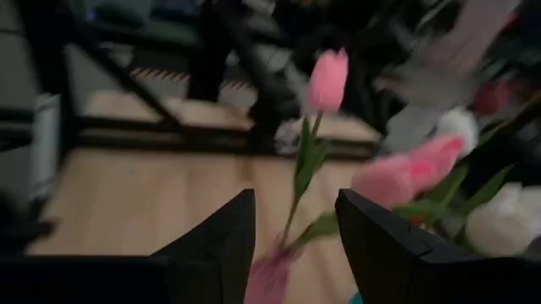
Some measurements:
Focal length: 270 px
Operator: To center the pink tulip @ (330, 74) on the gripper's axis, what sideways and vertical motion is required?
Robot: Right 34 millimeters and up 38 millimeters
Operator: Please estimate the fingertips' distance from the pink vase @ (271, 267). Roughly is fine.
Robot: About 275 millimeters
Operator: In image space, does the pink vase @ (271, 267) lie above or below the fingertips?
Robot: Below
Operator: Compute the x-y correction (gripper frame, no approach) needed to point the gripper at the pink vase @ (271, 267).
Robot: Left 13 millimeters and down 206 millimeters
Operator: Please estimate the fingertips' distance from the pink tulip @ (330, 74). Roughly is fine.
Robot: About 138 millimeters
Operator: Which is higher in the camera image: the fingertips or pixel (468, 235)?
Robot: The fingertips
